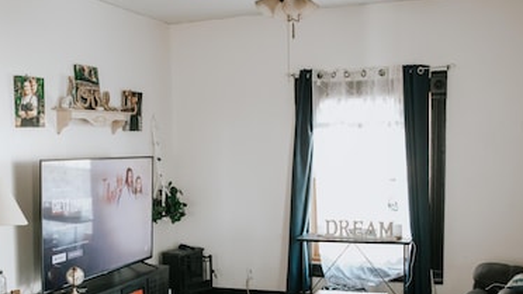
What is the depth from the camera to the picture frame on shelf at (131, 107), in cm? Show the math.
Opposite edges: (131, 90), (131, 131)
Actual size across the line of sight: about 36.7 cm
Apparent size = 131 - 90 = 41 px
Focal length: about 650 px
Depth = focal length * actual size / apparent size = 650 * 36.7 / 41 = 581.8 cm
